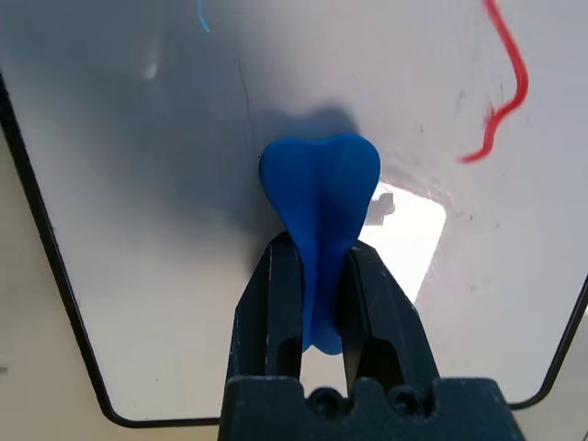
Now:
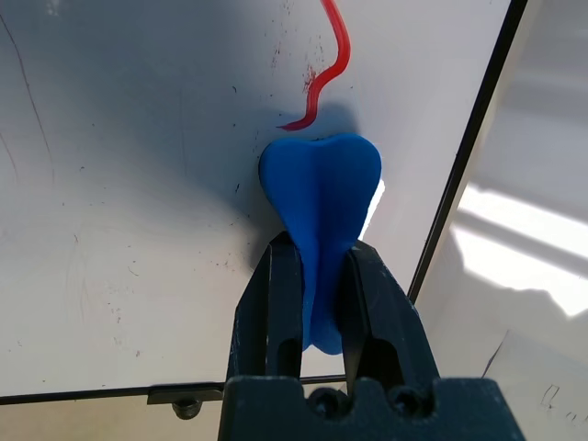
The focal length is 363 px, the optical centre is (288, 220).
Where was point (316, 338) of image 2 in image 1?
on the gripper
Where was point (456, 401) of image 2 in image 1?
on the gripper
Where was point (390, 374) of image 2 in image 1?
on the gripper
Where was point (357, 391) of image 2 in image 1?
on the gripper
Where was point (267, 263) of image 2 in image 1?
on the gripper
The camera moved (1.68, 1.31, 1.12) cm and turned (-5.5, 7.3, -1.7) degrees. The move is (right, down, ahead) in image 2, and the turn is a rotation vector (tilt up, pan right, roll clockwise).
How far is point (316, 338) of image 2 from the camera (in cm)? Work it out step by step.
In image 1: it moves with the camera, so can't triangulate
Estimated depth: about 11.8 cm
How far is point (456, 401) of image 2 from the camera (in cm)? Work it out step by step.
In image 1: it moves with the camera, so can't triangulate
Estimated depth: about 6.2 cm
